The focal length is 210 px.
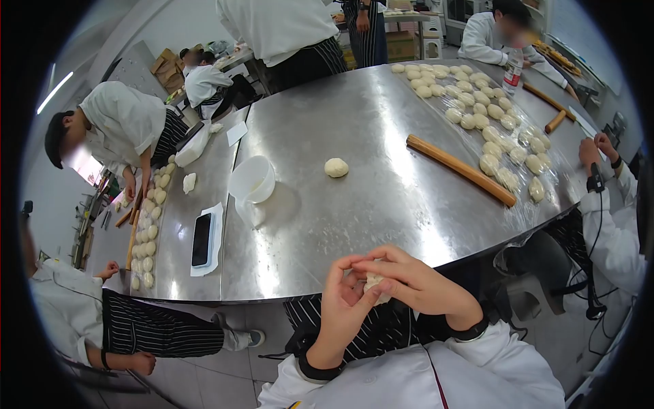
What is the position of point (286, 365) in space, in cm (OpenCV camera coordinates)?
(-7.6, 24.4, 24.8)

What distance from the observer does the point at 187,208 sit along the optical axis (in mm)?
602

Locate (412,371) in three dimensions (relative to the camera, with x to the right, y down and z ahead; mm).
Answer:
(97, 207, 190)

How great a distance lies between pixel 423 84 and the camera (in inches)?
21.71

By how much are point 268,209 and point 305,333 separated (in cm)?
29.7

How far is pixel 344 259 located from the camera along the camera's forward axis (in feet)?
0.86

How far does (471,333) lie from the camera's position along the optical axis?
0.697 feet

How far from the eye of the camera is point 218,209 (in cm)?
50.0

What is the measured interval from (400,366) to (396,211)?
283 mm

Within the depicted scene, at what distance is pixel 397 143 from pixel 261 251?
1.339 ft

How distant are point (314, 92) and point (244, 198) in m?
0.52

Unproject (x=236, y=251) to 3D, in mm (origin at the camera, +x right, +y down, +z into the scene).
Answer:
(-234, 102, 445)

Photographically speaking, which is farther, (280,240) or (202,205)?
(202,205)

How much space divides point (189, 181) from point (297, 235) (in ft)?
1.54

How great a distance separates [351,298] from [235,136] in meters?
0.68

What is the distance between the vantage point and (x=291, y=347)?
276 mm

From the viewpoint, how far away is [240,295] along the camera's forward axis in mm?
392

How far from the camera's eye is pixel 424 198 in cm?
39.8

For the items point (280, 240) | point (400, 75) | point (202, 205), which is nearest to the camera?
point (280, 240)

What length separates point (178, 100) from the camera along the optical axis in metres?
1.72

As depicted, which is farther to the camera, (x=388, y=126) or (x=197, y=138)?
(x=197, y=138)

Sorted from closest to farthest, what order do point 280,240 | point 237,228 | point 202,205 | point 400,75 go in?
1. point 280,240
2. point 237,228
3. point 202,205
4. point 400,75

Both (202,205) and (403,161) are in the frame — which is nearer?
(403,161)
